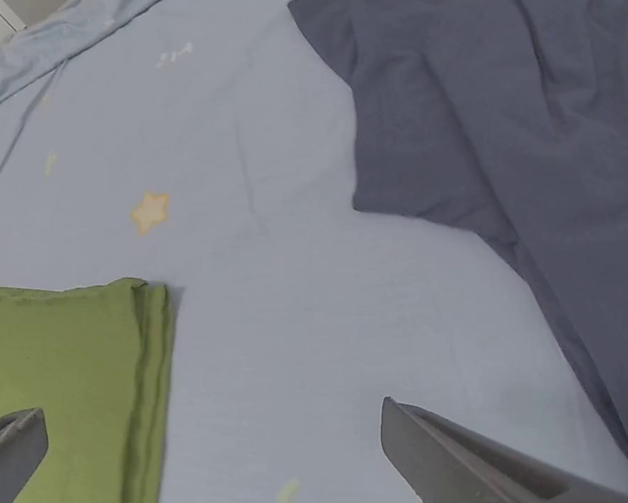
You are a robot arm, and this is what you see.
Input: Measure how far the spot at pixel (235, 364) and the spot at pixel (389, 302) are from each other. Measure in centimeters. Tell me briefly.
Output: They're about 8.4 cm apart.
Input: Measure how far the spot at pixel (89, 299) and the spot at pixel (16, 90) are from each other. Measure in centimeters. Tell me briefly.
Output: They're about 70.4 cm apart.
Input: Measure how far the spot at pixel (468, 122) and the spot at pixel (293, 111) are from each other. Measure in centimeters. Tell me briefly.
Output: They're about 12.6 cm apart.
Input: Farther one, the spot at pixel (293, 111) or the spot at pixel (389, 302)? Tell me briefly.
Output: The spot at pixel (293, 111) is further away.
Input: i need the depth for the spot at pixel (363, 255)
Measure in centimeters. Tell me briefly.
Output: 19.7 cm or so.
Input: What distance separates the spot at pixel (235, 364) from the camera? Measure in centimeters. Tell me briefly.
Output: Looks like 18.5 cm.
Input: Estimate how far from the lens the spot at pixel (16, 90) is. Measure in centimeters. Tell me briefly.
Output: Looks like 57.0 cm.
